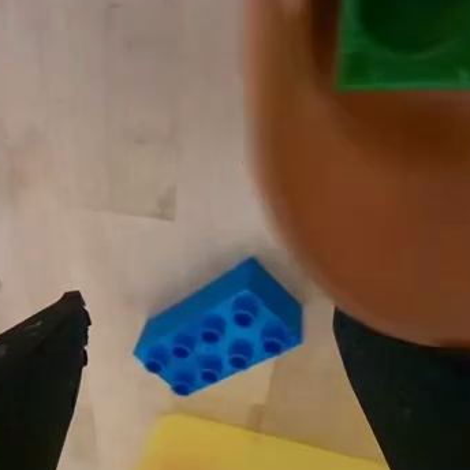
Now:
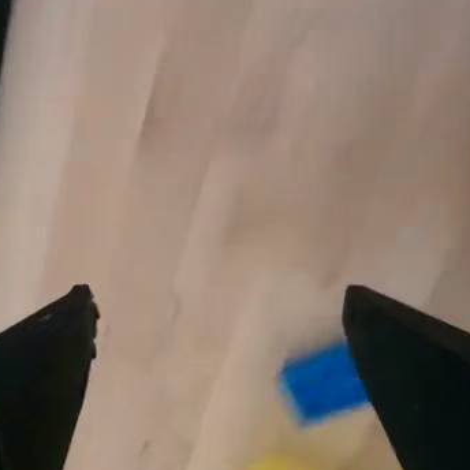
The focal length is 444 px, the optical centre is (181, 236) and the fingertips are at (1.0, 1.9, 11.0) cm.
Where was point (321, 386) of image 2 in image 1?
[193, 347]
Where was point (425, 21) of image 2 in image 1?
out of view
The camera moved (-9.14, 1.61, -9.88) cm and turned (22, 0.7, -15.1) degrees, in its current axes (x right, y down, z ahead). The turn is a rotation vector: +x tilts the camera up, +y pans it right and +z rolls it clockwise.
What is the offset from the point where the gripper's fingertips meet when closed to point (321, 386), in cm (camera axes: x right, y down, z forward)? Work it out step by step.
Same point in image 1: (193, 347)
Lens distortion: small
Without the rotation = (193, 347) rotated by (-22, -0.7, 15.1) degrees = (129, 555)
Parallax in x = 129 − 321 = -192 px
Pixels from centre = 129 − 181 = -52 px
Depth = (focal length × move right − pixels from centre × move ahead) / parallax = (444 × (-9.14) − (-52) × (-9.88)) / (-192) = (-4058.16 − 513.76) / (-192) = -4571.92 / (-192) = 23.8 cm
Right of the camera = (x − centre x) × depth / focal length = (321 − 181) × 23.8 / 444 = 7.5 cm
Down from the camera = (y − centre y) × depth / focal length = (386 − 236) × 23.8 / 444 = 8.0 cm
From the fingertips = (right, down, depth) − fingertips = (7.5, 8.0, 23.8) − (1.0, 1.9, 11.0) = (6.5, 6.1, 12.8) cm
Between the fingers? no
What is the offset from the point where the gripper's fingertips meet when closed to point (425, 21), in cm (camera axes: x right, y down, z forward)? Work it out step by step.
Same point in image 1: out of view, so can't triangulate
Estimated depth ≈ 21.5 cm
Right of the camera ≈ 12.0 cm
Down from the camera ≈ -10.6 cm
From the fingertips = (right, down, depth) − fingertips = (12.0, -10.6, 21.5) − (1.0, 1.9, 11.0) = (11.0, -12.5, 10.5) cm
Between the fingers? no
